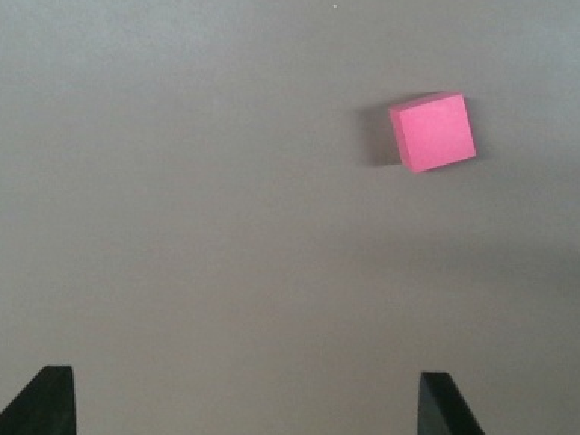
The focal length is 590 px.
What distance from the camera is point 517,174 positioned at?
59.9 cm

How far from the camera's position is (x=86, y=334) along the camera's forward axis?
0.655 metres

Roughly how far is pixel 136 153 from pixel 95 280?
0.488 ft

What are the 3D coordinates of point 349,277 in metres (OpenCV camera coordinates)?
(0.063, 0.063, 0.631)

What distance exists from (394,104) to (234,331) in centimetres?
29.7

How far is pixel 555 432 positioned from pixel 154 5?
2.078ft

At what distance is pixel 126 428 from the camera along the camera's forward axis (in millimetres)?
683

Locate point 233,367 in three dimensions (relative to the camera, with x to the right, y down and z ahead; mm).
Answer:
(-63, 166, 661)

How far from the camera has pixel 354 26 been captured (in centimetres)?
56.7

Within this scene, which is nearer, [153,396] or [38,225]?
[38,225]

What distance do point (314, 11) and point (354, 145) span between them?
0.456 feet

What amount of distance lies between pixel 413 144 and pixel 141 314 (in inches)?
13.59

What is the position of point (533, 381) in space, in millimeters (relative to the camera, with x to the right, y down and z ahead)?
(269, 180, 656)

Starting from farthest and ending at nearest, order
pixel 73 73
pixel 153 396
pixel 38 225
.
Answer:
1. pixel 153 396
2. pixel 38 225
3. pixel 73 73

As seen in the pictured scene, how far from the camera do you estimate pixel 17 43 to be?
57.8 centimetres

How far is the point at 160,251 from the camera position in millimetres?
629

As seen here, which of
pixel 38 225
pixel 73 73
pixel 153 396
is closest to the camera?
pixel 73 73

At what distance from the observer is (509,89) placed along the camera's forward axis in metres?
0.578

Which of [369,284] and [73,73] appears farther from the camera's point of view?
[369,284]

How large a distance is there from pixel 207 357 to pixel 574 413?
41.4 cm

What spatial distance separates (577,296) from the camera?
2.070 ft

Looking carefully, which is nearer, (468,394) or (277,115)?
(277,115)

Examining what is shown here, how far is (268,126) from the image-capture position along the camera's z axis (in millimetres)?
593
